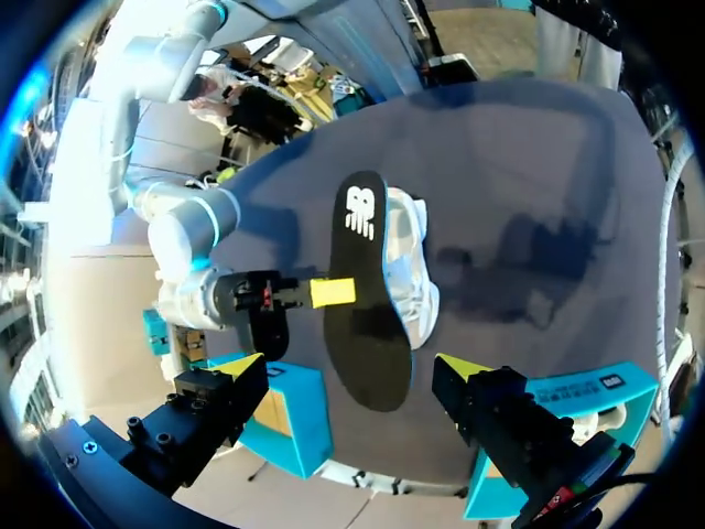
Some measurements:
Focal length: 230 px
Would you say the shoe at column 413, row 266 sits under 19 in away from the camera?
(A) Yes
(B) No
(A) Yes
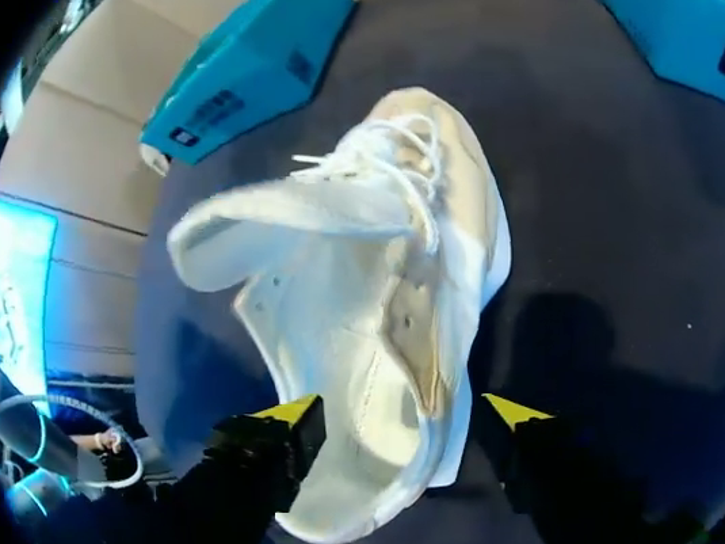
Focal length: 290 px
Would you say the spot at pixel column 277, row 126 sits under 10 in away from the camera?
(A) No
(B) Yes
(A) No
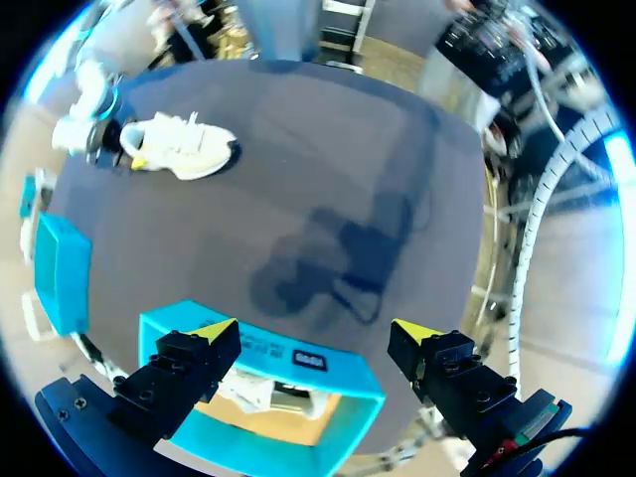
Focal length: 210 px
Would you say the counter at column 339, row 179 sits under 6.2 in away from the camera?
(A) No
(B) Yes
(A) No
